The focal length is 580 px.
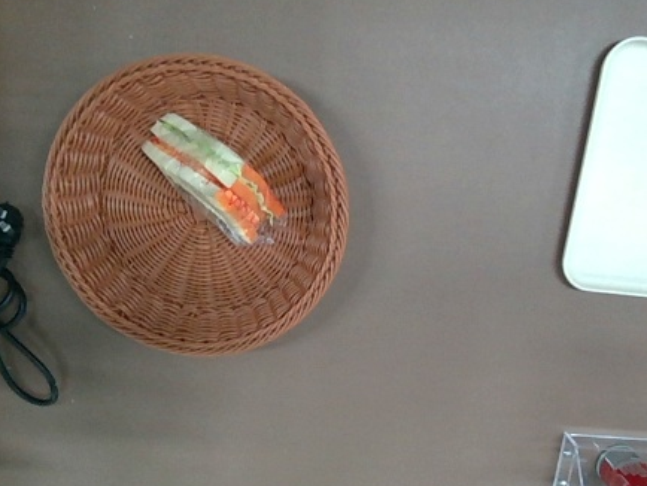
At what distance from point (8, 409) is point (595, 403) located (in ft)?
2.160

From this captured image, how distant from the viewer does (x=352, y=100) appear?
0.597 metres

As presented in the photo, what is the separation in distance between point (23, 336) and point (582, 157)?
62.4cm

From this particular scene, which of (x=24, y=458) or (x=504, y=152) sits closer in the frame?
(x=504, y=152)

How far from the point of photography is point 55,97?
60.0 cm

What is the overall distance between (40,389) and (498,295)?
51.3cm

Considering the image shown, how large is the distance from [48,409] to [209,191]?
32.1cm

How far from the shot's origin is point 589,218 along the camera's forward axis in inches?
23.34

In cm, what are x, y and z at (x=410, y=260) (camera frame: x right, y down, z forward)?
(9.4, 1.9, 61.4)

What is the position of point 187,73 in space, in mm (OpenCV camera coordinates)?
(-126, -157, 554)

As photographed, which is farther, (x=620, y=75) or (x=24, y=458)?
(x=24, y=458)

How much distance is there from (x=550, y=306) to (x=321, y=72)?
1.142 ft

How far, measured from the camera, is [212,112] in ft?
1.914

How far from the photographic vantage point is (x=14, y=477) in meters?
0.662

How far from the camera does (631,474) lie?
0.590 meters

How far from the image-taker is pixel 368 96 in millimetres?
595

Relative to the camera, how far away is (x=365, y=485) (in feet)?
2.142

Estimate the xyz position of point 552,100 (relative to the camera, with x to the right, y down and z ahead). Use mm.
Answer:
(236, -147, 592)

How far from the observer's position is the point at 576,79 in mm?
584

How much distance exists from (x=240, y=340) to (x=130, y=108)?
24.8 centimetres

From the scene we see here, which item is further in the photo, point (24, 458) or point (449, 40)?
point (24, 458)
